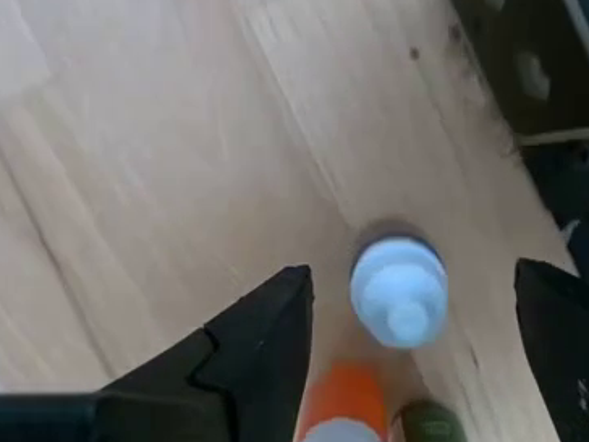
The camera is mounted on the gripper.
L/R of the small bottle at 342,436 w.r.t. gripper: left
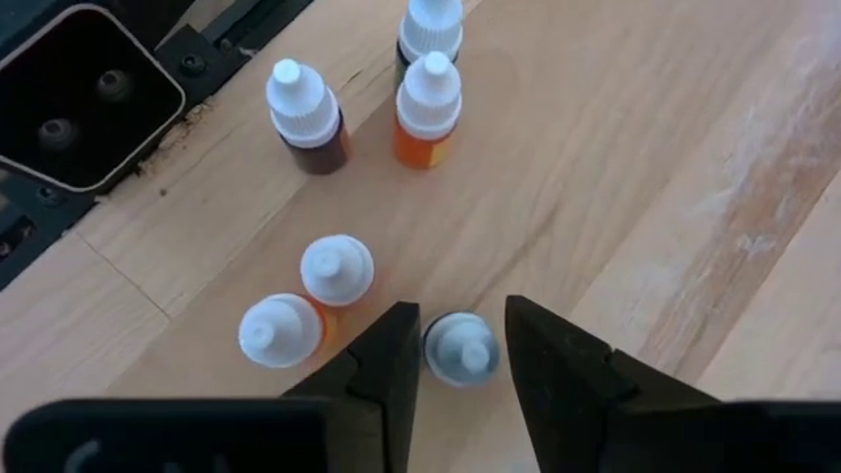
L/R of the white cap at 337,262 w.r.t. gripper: left
